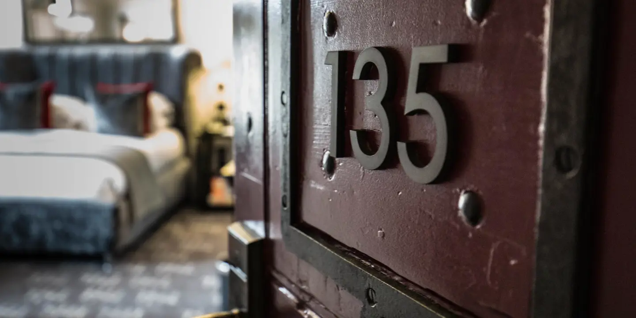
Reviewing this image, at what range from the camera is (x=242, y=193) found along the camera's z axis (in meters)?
0.94

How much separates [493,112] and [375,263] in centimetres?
23

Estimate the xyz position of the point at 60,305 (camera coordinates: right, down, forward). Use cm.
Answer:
(-126, 72, 256)

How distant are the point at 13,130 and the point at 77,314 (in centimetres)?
201

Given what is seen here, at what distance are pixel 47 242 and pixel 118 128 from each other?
1.05 metres

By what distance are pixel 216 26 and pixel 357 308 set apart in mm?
4200

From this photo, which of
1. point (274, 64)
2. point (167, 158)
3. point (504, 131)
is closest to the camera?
point (504, 131)

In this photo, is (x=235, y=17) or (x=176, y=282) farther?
(x=176, y=282)

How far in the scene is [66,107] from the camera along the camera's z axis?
418 centimetres

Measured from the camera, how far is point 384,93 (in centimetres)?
52

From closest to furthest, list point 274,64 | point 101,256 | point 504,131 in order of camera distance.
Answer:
1. point 504,131
2. point 274,64
3. point 101,256

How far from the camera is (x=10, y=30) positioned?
480 centimetres

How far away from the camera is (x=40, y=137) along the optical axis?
3570mm

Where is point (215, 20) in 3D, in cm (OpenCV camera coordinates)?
(-88, -119, 446)

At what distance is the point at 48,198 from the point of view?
9.87 ft

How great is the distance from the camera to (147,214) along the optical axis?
3.43m

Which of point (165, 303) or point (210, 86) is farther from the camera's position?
point (210, 86)

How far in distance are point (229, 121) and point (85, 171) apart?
64.6 inches

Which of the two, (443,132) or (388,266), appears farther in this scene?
(388,266)

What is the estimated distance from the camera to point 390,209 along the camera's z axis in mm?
542

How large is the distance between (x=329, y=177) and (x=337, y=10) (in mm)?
198

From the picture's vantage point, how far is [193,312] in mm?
2500

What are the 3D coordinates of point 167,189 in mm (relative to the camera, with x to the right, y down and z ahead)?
(-1102, 224, 3824)
